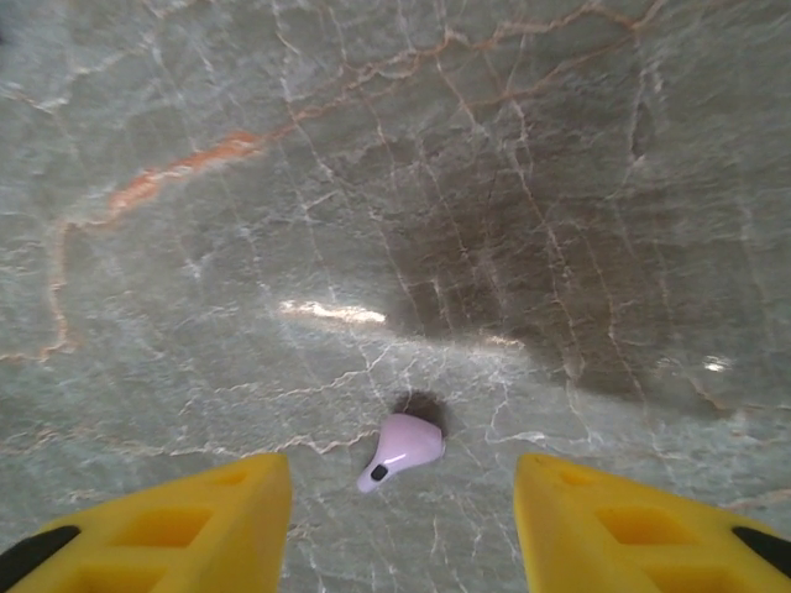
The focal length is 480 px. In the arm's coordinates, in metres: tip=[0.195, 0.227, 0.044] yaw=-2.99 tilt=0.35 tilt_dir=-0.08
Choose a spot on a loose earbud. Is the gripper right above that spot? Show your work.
Loose earbud: at (398, 451)
Spot straight below the gripper: (443, 389)
Gap right in the picture ≈ -0.008 m
Gap up in the picture ≈ -0.013 m
Picture right, in the arm's axes = (cos(yaw), sin(yaw)) = (cos(-2.99), sin(-2.99)) = (-0.989, -0.151)
Picture up, in the arm's axes = (-sin(yaw), cos(yaw)) = (0.151, -0.989)
Move = gap right × picture right + gap up × picture up = -0.008 × (-0.989, -0.151) + (-0.013) × (0.151, -0.989) = (0.006, 0.014) m
Goal = tip + move = (0.195, 0.227) + (0.006, 0.014) = (0.201, 0.241) m
Distance to move = √(0.006² + 0.014²) = 0.015 m
Lined up (within 0.02 m)? 0.015 < 0.02, so yes
